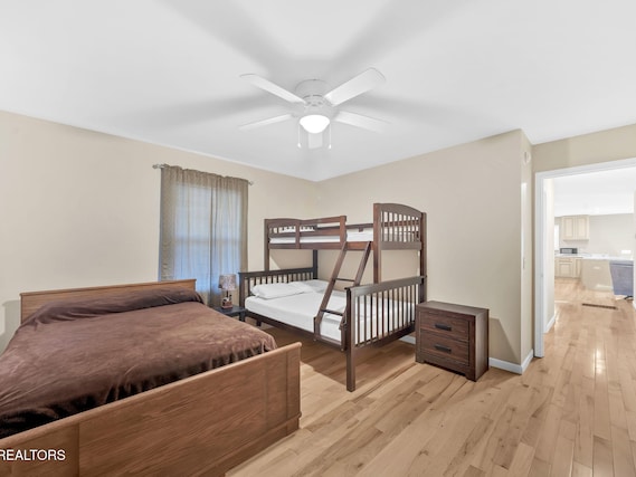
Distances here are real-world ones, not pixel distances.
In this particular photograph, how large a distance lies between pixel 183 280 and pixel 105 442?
2.19m

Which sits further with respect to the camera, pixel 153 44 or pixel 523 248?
pixel 523 248

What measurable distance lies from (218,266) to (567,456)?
3.52m

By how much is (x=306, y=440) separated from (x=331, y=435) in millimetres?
167

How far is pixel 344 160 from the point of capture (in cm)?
372

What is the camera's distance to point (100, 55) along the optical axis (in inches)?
65.3

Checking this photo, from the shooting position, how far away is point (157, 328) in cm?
197

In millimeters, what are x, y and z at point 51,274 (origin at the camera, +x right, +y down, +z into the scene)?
(-2432, 327, 2560)

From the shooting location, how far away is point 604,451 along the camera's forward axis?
1634 mm

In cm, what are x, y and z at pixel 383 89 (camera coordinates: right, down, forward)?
(48, -107, 198)

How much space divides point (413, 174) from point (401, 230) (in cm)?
88

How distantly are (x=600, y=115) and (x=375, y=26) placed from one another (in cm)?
230

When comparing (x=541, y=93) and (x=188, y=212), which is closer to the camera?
(x=541, y=93)

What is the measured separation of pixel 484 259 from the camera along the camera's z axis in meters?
2.87

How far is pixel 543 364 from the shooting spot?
9.13ft

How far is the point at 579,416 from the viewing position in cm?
197

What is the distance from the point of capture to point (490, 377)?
2.57 meters

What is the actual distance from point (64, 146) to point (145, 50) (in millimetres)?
1737

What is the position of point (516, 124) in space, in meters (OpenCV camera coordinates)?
(1.83, -1.05, 2.51)

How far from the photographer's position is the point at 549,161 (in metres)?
2.87

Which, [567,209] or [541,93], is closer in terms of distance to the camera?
[541,93]

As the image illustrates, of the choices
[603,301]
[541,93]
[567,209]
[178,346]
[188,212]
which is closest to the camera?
[178,346]

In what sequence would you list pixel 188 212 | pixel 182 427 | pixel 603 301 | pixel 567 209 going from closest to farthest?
pixel 182 427, pixel 188 212, pixel 603 301, pixel 567 209
